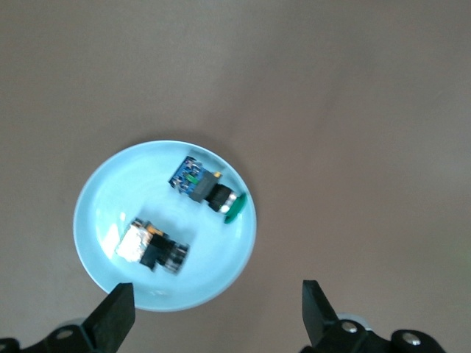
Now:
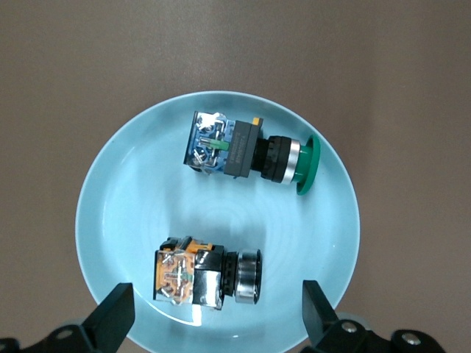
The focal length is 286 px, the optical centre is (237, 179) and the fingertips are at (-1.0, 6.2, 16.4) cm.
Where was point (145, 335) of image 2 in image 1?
[99, 274]
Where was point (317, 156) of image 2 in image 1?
[242, 207]
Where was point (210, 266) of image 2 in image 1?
[157, 244]
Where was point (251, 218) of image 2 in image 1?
[191, 224]
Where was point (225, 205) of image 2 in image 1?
[179, 211]
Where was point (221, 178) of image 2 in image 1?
[184, 195]
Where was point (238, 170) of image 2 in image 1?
[197, 197]
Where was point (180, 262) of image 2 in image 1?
[142, 236]
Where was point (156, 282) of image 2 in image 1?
[121, 243]
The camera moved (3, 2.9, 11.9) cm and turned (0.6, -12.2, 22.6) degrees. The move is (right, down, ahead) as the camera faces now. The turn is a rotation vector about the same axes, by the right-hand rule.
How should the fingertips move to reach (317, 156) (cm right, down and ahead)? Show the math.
Match in image 1: (242, 207)
Lens distortion: small
Without the rotation = (242, 207) rotated by (-0.6, 12.2, -22.6) degrees = (314, 195)
Shift in y = 195 − 156 = 39 px
Pixels from centre = 195 − 179 = 16 px
Depth = (focal length × move down − pixels from centre × move ahead) ÷ shift = (286 × 2.9 − 16 × 11.9) ÷ 39 = (829.4 − 190.4) ÷ 39 = 639 ÷ 39 = 16.4 cm
Right of the camera = (x − centre x) × depth ÷ focal length = (317 − 237) × 16.4 ÷ 286 = 4.6 cm
Down from the camera = (y − centre y) × depth ÷ focal length = (156 − 179) × 16.4 ÷ 286 = -1.3 cm
From the fingertips = (right, down, depth) − fingertips = (4.6, -1.3, 16.4) − (-1.0, 6.2, 16.4) = (5.6, -7.5, 0.0) cm
If I closed now, would that point be between the fingertips? no
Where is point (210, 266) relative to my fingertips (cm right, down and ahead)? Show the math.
Match in image 1: (157, 244)
Lens distortion: small
Without the rotation = (157, 244) rotated by (-0.6, 12.2, -22.6) degrees = (249, 259)
Shift in x = 249 − 210 = 39 px
Pixels from centre = 249 − 237 = 12 px
Depth = (focal length × move right − pixels from centre × move ahead) ÷ shift = (286 × 3 − 12 × 11.9) ÷ 39 = (858 − 142.8) ÷ 39 = 715.2 ÷ 39 = 18.3 cm
Right of the camera = (x − centre x) × depth ÷ focal length = (210 − 237) × 18.3 ÷ 286 = -1.7 cm
Down from the camera = (y − centre y) × depth ÷ focal length = (266 − 179) × 18.3 ÷ 286 = 5.6 cm
From the fingertips = (right, down, depth) − fingertips = (-1.7, 5.6, 18.3) − (-1.0, 6.2, 16.4) = (-0.7, -0.6, 1.9) cm
If I closed now, would that point be between the fingertips? no
